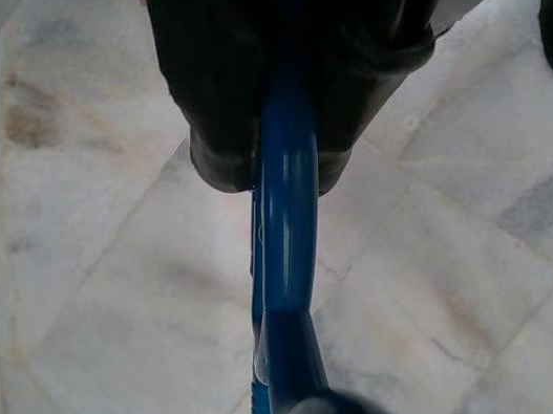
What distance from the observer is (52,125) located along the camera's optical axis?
64.0cm

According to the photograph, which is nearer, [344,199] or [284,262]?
[284,262]

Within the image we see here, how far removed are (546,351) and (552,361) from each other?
0.060 ft

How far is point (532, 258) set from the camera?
0.638 m

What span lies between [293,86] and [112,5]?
2.193ft

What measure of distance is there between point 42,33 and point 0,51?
0.243 ft

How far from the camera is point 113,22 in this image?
62.0 cm

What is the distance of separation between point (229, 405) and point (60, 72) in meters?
0.587

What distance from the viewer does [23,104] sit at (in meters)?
0.639

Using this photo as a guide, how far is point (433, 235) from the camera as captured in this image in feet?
2.084

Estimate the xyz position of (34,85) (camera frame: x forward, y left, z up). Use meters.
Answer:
(0.635, 0.375, 0.189)

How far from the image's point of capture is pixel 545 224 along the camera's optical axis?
63.3 centimetres

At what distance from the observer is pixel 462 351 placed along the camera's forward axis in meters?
0.655

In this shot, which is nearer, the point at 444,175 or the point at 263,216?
the point at 263,216

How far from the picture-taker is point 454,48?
602mm

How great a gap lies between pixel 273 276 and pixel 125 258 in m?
0.643

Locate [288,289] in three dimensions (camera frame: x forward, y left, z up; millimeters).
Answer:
(68, -2, -13)

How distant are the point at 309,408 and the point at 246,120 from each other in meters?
0.045

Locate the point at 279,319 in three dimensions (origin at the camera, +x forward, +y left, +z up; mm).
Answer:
(67, 0, -18)

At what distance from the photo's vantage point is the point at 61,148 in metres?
0.644

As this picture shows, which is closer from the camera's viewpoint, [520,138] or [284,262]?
[284,262]
